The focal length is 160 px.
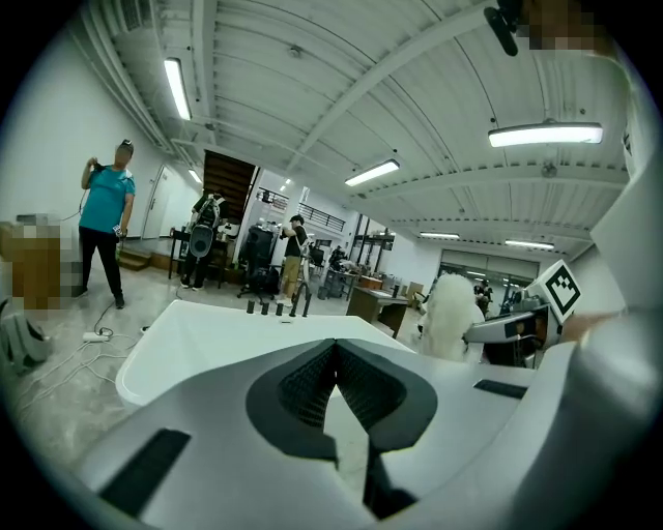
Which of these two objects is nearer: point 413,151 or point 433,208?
point 413,151

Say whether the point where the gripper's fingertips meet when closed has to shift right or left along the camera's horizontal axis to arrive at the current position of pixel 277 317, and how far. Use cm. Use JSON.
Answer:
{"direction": "left", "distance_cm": 40.0}

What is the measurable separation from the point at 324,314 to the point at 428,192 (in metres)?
3.142

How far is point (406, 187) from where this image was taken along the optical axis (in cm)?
266.1

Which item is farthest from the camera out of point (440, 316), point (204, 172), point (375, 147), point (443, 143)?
point (204, 172)

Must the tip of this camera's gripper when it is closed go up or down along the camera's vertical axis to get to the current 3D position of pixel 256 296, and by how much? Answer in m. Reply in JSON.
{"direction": "down", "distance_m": 0.532}

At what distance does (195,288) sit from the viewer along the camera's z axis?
1.987 metres

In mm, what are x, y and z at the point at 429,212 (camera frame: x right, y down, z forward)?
(2439, -1338, 3580)

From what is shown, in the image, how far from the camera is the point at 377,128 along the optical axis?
1630 millimetres

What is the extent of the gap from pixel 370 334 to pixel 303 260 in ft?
6.233

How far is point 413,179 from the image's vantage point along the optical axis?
8.210 feet

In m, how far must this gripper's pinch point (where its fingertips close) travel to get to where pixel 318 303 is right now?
3.309

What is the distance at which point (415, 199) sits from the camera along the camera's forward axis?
317.4cm

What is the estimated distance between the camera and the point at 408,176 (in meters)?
2.467

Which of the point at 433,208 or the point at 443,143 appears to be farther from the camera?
the point at 433,208

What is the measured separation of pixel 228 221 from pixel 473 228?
6.326 metres

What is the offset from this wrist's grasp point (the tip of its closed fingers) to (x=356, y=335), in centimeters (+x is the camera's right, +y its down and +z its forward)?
(15.5, 46.7, 96.9)

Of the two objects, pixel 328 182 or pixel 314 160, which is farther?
pixel 328 182

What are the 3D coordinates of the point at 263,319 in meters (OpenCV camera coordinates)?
(-0.456, 0.354, 0.932)

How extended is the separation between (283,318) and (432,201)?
3.633 m

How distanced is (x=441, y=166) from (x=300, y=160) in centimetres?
261.7

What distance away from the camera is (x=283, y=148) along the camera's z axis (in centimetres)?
251.2

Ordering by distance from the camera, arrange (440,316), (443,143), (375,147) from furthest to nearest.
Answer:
(375,147), (443,143), (440,316)

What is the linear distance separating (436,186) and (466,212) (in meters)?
1.436

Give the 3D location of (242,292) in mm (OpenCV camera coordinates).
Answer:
(-1596, 487, 2494)

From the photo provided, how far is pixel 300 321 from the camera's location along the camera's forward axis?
1.068m

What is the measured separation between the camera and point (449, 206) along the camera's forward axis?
2.892m
